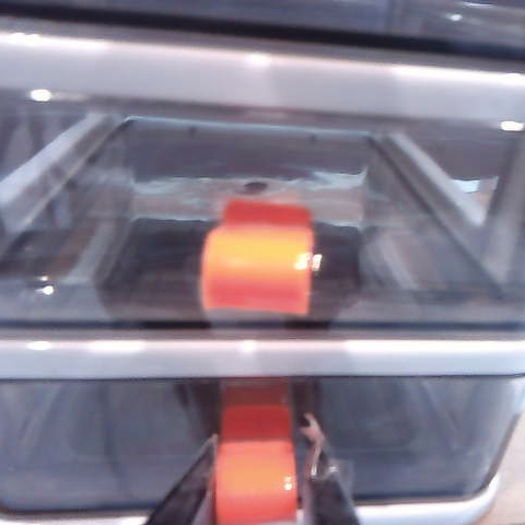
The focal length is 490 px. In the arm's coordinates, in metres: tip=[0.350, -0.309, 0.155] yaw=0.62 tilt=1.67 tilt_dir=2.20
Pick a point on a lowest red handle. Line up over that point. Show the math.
Lowest red handle: at (256, 480)
Where the gripper would land: (265, 462)
Offset right in the image: about -0.002 m
Offset up in the image: about -0.001 m
Image right, in the arm's axes = (cos(yaw), sin(yaw)) = (cos(0.62), sin(0.62)) = (0.814, 0.581)
Image up, in the arm's axes = (-sin(yaw), cos(yaw)) = (-0.581, 0.814)
Move = offset right * image right + offset up * image up = -0.002 * (0.814, 0.581) + (-0.001) * (-0.581, 0.814) = (-0.001, -0.002) m
New position = tip + move = (0.350, -0.309) + (-0.001, -0.002) = (0.349, -0.311) m
Length of the move = sqrt((-0.001)^2 + (-0.002)^2) = 0.002 m
Lined up before moving (within 0.02 m)? 0.002 < 0.02, so yes
